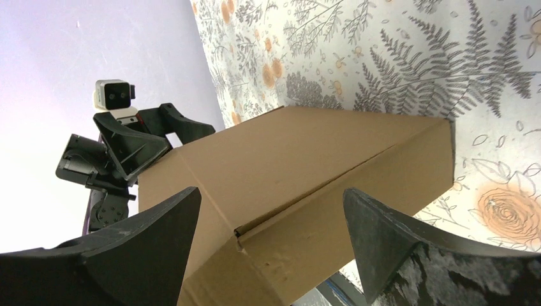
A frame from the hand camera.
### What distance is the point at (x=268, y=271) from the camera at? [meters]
About 0.153 m from the camera.

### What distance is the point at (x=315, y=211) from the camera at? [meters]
About 0.165 m from the camera.

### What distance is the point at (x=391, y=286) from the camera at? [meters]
About 0.088 m from the camera.

